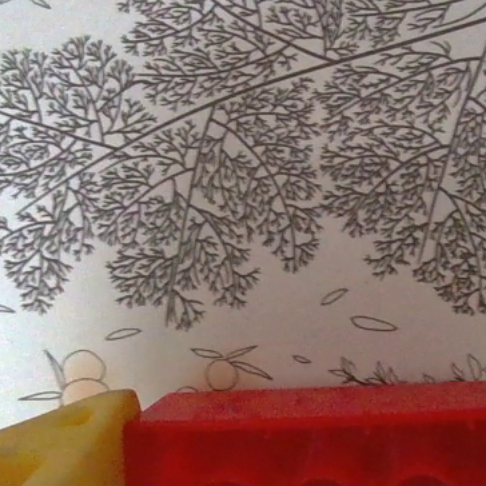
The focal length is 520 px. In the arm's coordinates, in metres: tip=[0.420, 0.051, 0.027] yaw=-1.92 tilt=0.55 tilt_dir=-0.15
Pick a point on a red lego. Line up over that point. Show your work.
Red lego: pixel (325, 454)
Going straight down, the gripper lands at: (321, 419)
Offset right in the picture ≈ 0.001 m
Offset up in the picture ≈ -0.003 m
Picture right, in the arm's axes = (cos(yaw), sin(yaw)) = (cos(-1.92), sin(-1.92)) = (-0.342, -0.940)
Picture up, in the arm's axes = (-sin(yaw), cos(yaw)) = (0.940, -0.342)
Move = offset right × picture right + offset up × picture up = 0.001 × (-0.342, -0.940) + (-0.003) × (0.940, -0.342) = (-0.003, 0.000) m
Target = tip + move = (0.420, 0.051) + (-0.003, 0.000) = (0.417, 0.051) m
Length of the move = √((-0.003)² + 0.000²) = 0.003 m
Lined up before the move (within 0.02 m)? 0.003 < 0.02, so yes
